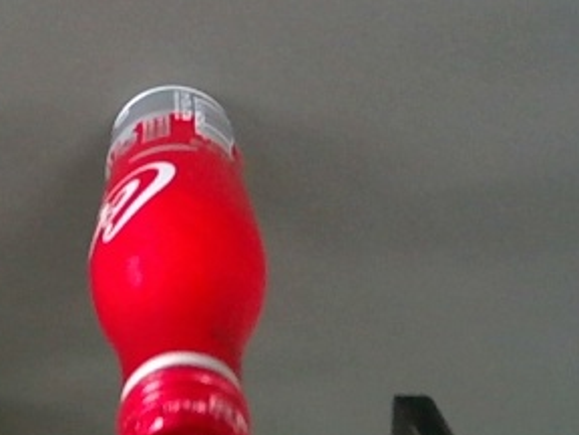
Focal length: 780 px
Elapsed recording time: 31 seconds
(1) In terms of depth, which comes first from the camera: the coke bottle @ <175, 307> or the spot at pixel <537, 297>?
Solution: Closer: the coke bottle @ <175, 307>
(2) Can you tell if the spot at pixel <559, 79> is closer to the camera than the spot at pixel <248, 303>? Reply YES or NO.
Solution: NO
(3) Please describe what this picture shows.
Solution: The picture shows a red bottle with white markings against a plain surface, with a small part of a dark object visible at the bottom edge.
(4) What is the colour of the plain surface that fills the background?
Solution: Grey.
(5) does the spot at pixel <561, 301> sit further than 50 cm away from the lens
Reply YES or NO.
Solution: NO
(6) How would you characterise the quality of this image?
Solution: The image is somewhat grainy and soft, with little fine detail.
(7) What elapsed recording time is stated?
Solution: 31 seconds.
